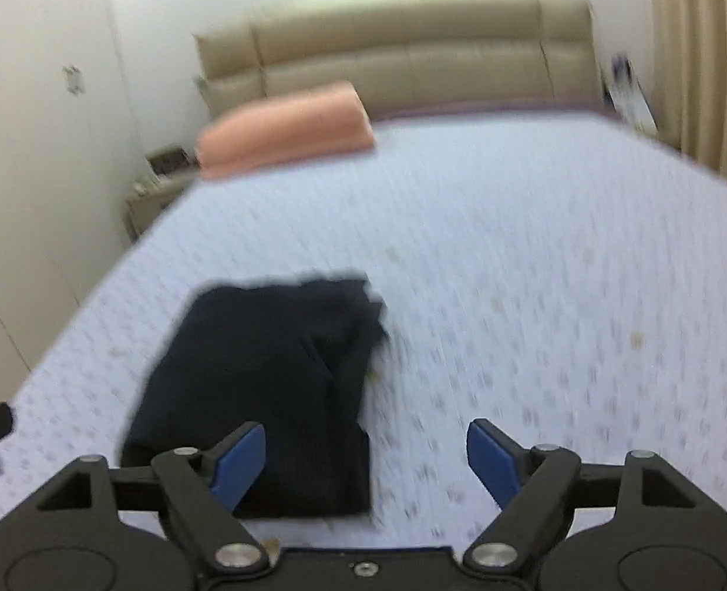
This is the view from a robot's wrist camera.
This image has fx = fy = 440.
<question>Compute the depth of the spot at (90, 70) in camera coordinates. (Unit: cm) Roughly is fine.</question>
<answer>about 162 cm</answer>
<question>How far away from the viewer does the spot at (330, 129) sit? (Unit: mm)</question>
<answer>about 1430 mm</answer>
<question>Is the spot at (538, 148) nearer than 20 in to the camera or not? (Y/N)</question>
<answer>N</answer>
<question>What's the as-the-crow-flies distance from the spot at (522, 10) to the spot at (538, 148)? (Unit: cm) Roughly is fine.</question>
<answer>about 101 cm</answer>
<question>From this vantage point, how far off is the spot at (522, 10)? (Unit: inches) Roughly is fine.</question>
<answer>about 66 in</answer>
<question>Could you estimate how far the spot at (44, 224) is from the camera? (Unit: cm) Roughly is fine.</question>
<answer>about 138 cm</answer>
